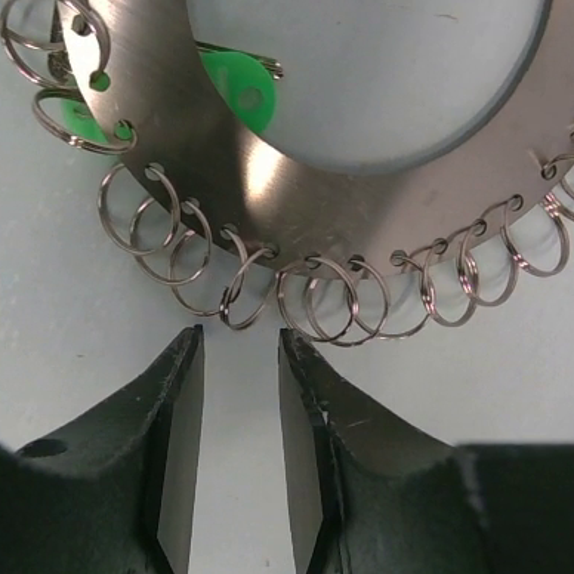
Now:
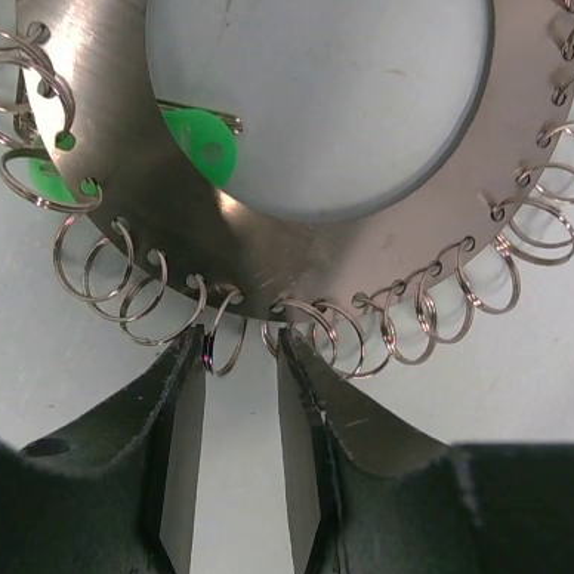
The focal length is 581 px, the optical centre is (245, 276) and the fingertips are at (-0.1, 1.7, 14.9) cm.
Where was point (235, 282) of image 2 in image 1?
[270, 234]
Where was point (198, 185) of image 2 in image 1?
[235, 132]
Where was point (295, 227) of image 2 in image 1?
[334, 178]
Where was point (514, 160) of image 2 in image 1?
[569, 114]
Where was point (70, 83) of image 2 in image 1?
[106, 20]
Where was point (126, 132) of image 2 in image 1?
[163, 74]
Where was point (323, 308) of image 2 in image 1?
[358, 267]
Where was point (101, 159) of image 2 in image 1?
[136, 101]
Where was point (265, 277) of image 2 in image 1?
[301, 230]
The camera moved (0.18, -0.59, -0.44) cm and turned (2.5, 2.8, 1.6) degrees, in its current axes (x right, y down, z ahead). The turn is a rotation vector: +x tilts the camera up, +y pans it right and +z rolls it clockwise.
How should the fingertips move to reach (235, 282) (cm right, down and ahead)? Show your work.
Match in image 1: (270, 234)
Lens distortion: small
Without the rotation = (270, 234) rotated by (-2.5, -2.8, -1.6) degrees = (241, 259)
Shift in y = 259 − 282 = -23 px
Pixels from centre = 259 − 276 = -17 px
Depth = (focal length × move down − pixels from centre × move ahead) ÷ shift = (581 × (-0.59) − (-17) × (-0.44)) ÷ (-23) = (-342.79 − 7.48) ÷ (-23) = -350.27 ÷ (-23) = 15.2 cm
Right of the camera = (x − centre x) × depth ÷ focal length = (235 − 245) × 15.2 ÷ 581 = -0.3 cm
Down from the camera = (y − centre y) × depth ÷ focal length = (282 − 276) × 15.2 ÷ 581 = 0.2 cm
From the fingertips = (right, down, depth) − fingertips = (-0.3, 0.2, 15.2) − (-0.1, 1.7, 14.9) = (-0.2, -1.5, 0.3) cm
Between the fingers? maybe
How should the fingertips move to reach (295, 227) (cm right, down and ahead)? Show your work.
Match in image 1: (334, 178)
Lens distortion: small
Without the rotation = (334, 178) rotated by (-2.5, -2.8, -1.6) degrees = (302, 202)
Shift in y = 202 − 227 = -25 px
Pixels from centre = 202 − 276 = -74 px
Depth = (focal length × move down − pixels from centre × move ahead) ÷ shift = (581 × (-0.59) − (-74) × (-0.44)) ÷ (-25) = (-342.79 − 32.56) ÷ (-25) = -375.35 ÷ (-25) = 15.0 cm
Right of the camera = (x − centre x) × depth ÷ focal length = (295 − 245) × 15.0 ÷ 581 = 1.3 cm
Down from the camera = (y − centre y) × depth ÷ focal length = (227 − 276) × 15.0 ÷ 581 = -1.3 cm
From the fingertips = (right, down, depth) − fingertips = (1.3, -1.3, 15.0) − (-0.1, 1.7, 14.9) = (1.4, -3.0, 0.1) cm
Between the fingers? no
